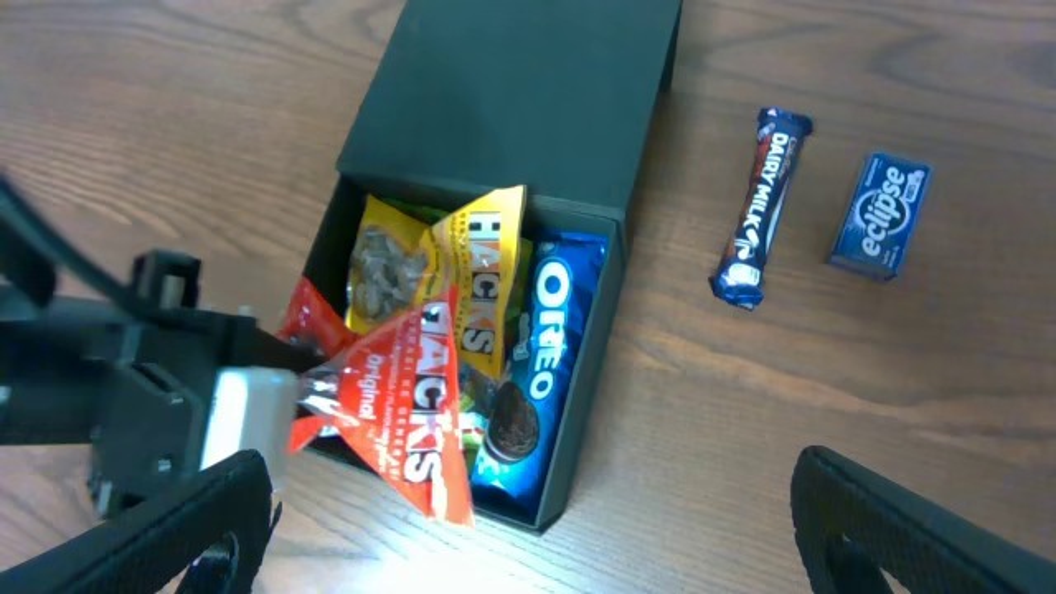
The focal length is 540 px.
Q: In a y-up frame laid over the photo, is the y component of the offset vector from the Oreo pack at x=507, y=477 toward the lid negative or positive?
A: positive
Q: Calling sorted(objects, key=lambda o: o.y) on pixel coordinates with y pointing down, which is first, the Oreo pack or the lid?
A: the lid
